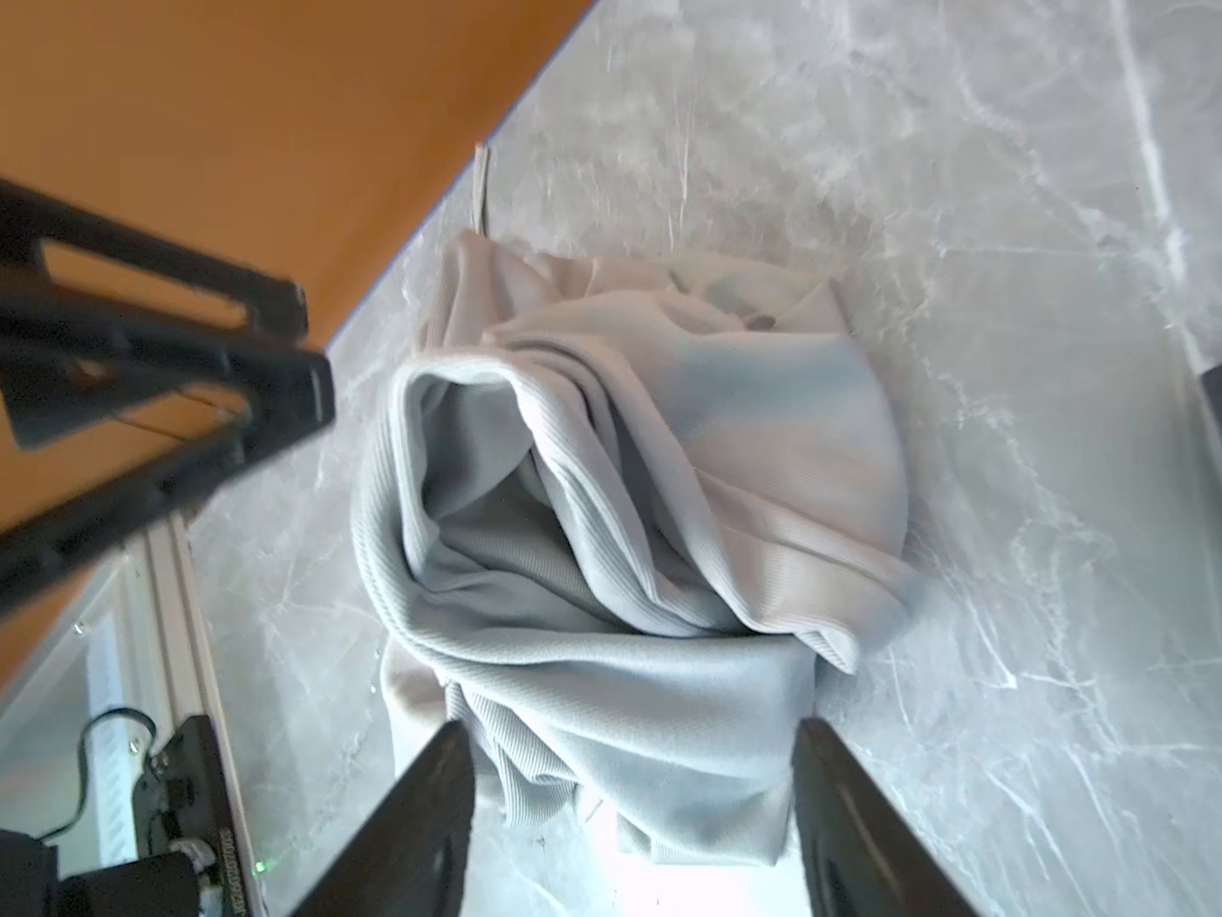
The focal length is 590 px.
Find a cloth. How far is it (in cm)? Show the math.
Location: (689, 540)
Opposite edges: (361, 473), (906, 612)
Span in pixels = √((906 - 361)² + (612 - 473)²) = 562 px
Physical span ≈ 14.8 cm
Distance = focal length · physical span / span in pixels = 590 · 14.8 / 562 = 15.5 cm
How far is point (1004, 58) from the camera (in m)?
0.267
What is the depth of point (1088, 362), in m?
0.214
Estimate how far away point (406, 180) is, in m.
0.501
